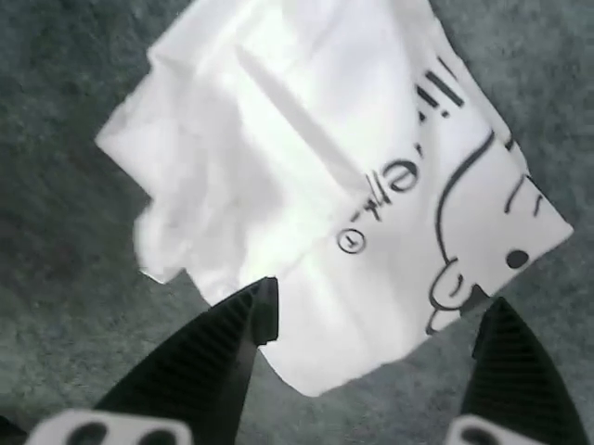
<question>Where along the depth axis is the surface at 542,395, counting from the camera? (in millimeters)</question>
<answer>83 millimeters.</answer>
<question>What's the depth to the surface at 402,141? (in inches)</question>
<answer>6.7 inches.</answer>
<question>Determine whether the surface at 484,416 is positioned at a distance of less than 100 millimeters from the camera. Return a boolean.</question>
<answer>True</answer>
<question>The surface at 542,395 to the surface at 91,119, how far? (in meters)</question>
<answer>0.174 meters.</answer>
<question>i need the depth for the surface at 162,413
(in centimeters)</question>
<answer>8.0 centimeters.</answer>
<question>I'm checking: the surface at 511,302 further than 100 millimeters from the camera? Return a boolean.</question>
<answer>True</answer>
